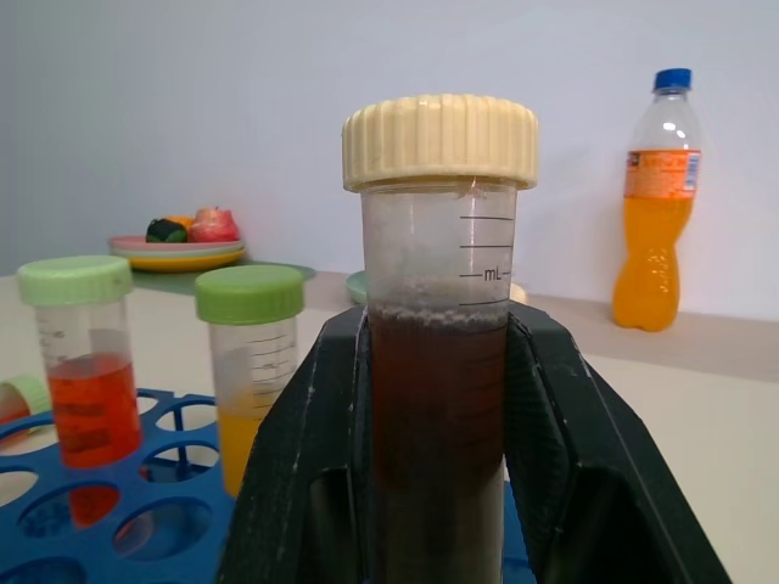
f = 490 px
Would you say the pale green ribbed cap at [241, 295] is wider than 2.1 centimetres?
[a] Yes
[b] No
a

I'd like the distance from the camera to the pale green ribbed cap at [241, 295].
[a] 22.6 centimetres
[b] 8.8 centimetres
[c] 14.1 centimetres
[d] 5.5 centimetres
c

